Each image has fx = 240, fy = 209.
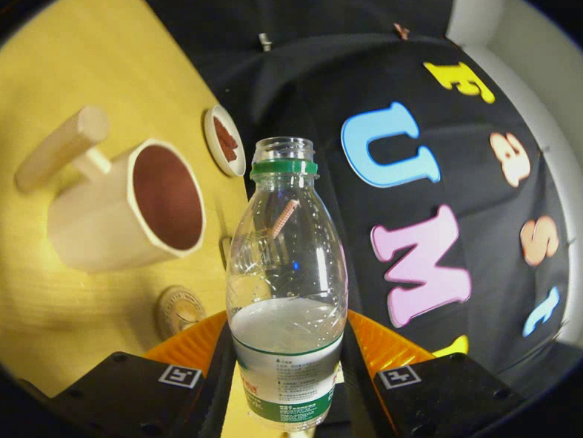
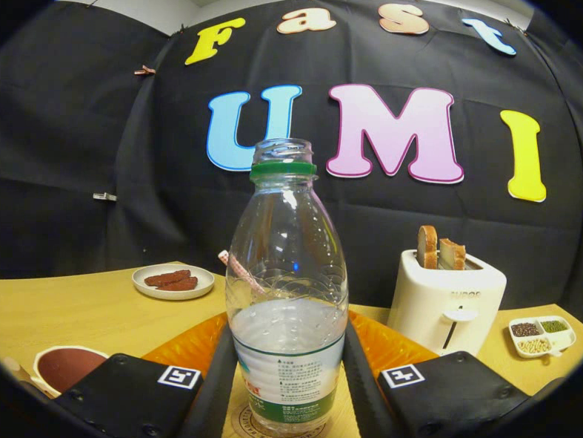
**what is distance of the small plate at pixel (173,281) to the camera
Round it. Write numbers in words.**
Twenty inches

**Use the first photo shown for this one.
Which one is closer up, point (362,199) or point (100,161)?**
Point (100,161)

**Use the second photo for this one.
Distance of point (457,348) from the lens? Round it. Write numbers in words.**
Seven inches

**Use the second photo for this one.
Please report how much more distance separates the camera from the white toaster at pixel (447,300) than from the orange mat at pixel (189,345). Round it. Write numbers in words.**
Four inches

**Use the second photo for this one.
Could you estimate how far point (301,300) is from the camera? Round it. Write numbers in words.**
Four inches

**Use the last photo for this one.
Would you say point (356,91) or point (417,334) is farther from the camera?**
Point (356,91)

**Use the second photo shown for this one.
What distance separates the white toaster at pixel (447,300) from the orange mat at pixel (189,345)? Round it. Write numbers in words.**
Nine inches

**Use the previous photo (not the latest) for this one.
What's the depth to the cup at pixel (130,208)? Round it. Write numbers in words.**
Four inches

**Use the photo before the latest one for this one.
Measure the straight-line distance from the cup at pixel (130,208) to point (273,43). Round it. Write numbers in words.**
Forty-four inches

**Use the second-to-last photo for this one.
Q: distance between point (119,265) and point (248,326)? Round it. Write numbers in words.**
Three inches

